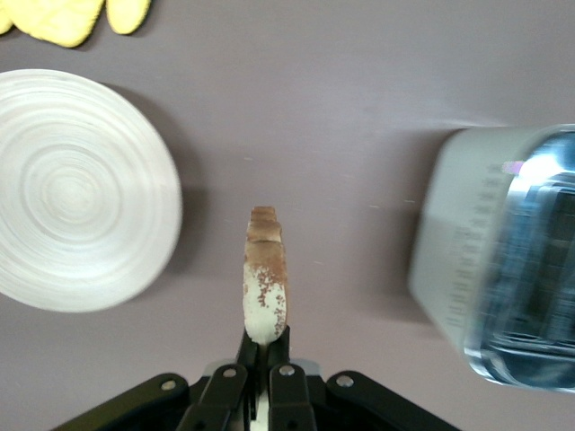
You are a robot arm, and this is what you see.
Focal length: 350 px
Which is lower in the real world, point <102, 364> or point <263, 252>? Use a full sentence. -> Of point <102, 364> and point <263, 252>, point <102, 364> is lower.
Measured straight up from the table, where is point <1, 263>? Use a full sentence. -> Point <1, 263> is 3 centimeters above the table.
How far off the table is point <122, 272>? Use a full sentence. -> Relative to the table, the height of point <122, 272> is 3 centimeters.
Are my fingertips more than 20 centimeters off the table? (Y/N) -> Y
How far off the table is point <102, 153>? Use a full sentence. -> Measured up from the table, point <102, 153> is at 2 centimeters.
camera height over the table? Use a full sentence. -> The camera is 46 centimeters above the table.
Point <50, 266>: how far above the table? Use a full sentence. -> Point <50, 266> is 2 centimeters above the table.
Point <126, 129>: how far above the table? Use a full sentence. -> Relative to the table, the height of point <126, 129> is 3 centimeters.
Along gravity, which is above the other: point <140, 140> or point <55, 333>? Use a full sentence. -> Of point <140, 140> and point <55, 333>, point <140, 140> is higher.
